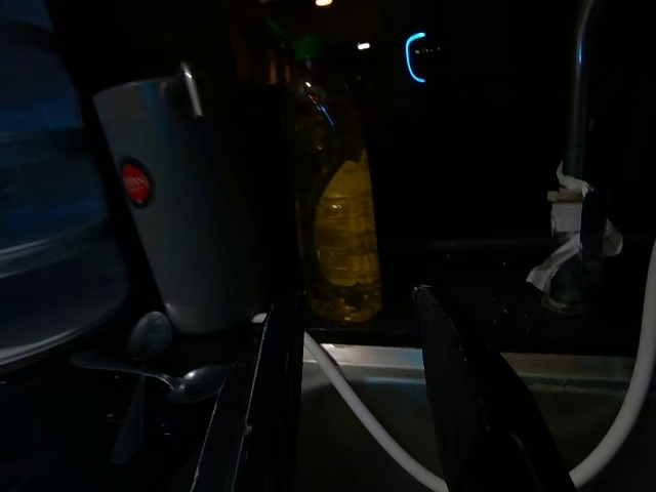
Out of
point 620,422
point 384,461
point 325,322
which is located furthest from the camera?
point 325,322

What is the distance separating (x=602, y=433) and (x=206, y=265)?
355 mm

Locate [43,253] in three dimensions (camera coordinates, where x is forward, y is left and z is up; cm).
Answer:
(39.4, 27.1, -1.9)

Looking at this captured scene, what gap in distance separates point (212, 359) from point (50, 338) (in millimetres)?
179

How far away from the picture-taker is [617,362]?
0.32 m

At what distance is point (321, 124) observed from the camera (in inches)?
14.26

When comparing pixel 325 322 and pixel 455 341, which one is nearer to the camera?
pixel 455 341

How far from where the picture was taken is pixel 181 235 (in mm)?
379

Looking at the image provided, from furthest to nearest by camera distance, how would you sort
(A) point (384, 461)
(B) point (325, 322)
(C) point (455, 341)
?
(B) point (325, 322) > (A) point (384, 461) > (C) point (455, 341)

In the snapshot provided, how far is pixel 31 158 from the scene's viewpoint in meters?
0.39

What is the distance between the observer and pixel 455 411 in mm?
77

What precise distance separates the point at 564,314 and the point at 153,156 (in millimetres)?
381

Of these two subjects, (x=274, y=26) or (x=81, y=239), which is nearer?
(x=274, y=26)

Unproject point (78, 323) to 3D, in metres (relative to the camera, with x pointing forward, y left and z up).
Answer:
(0.437, 0.264, -0.094)

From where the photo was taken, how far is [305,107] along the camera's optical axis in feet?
1.19

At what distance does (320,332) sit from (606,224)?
0.25m

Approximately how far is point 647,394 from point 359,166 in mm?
278

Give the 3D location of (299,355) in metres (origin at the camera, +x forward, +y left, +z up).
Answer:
(0.085, 0.006, -0.025)

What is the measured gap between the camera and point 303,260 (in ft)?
1.38

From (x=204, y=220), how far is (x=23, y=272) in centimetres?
17.7

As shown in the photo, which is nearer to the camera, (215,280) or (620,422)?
(620,422)

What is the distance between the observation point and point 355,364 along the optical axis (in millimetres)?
373

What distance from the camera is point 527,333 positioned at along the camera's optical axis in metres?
0.35
